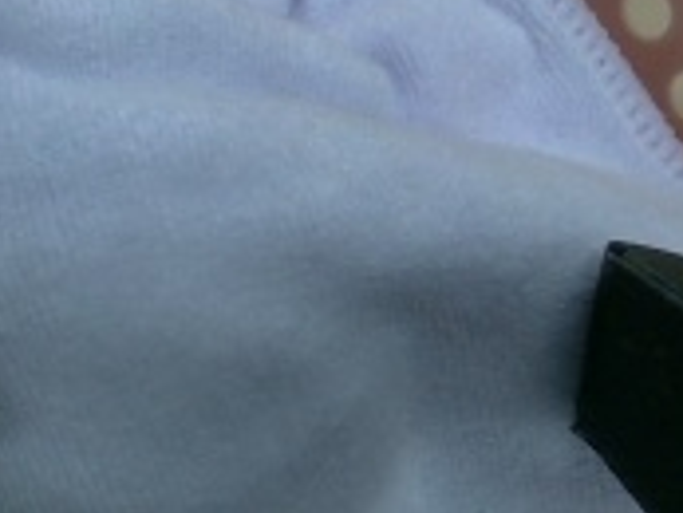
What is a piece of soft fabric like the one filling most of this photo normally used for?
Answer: Wiping or drying things
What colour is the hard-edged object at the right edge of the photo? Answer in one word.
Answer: Black
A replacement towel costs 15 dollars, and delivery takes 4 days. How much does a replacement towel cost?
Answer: A replacement towel costs 15 dollars.
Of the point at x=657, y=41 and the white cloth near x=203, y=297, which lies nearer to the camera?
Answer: The white cloth near x=203, y=297, it seems.
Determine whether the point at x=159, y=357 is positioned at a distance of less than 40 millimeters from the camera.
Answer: no
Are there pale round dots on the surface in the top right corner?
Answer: Yes, there are pale round dots on the surface there.
